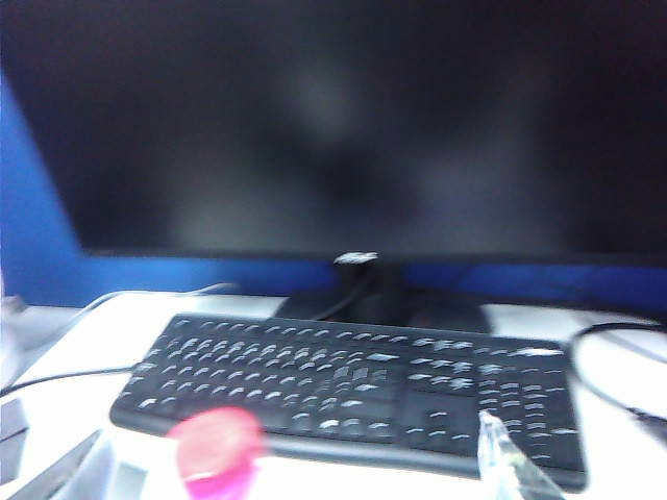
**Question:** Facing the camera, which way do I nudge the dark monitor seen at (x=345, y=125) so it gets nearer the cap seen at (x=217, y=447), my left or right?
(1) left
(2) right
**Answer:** (2)

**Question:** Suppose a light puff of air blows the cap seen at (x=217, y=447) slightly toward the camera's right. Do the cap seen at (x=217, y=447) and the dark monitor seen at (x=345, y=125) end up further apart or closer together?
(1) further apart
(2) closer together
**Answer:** (2)

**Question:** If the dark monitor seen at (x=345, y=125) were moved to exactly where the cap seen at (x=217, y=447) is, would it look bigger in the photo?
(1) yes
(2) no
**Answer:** (1)

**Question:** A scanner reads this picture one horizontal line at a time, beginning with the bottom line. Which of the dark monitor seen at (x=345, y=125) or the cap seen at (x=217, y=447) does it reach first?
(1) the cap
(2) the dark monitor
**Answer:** (1)

